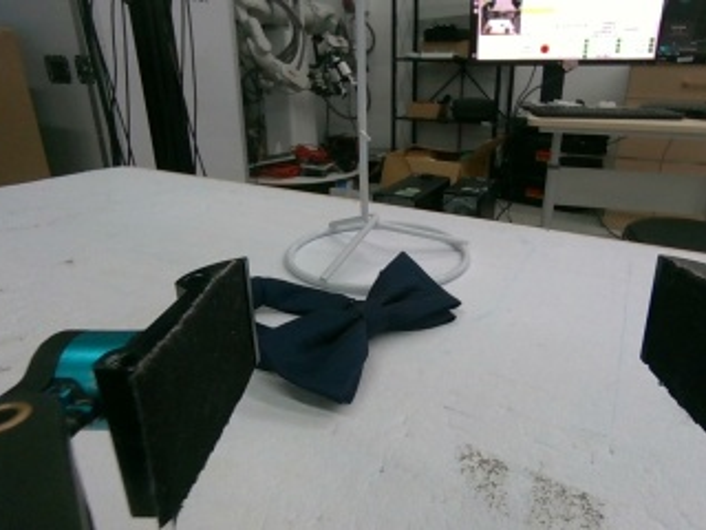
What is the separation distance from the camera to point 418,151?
3.05 meters

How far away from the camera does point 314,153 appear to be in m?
3.04

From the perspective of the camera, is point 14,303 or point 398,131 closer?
point 14,303

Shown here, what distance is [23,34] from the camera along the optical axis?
6.963 feet

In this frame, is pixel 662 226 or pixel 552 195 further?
pixel 552 195

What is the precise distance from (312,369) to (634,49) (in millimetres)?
1751

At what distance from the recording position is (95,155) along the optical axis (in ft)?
7.18

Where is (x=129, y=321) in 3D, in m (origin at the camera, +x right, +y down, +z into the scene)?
(-0.125, 0.032, 0.282)

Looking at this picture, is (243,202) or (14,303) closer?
(14,303)

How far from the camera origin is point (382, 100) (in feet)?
10.94

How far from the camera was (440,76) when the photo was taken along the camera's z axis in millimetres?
3291

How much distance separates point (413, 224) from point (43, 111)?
7.891 feet

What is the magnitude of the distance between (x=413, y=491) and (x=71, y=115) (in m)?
2.46

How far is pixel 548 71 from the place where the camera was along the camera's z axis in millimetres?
1673

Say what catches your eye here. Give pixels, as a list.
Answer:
- bow tie (358, 325)

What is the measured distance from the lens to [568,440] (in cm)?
18.0

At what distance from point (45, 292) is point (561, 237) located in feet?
1.25

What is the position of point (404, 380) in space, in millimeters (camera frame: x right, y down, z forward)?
(25, 54, 221)
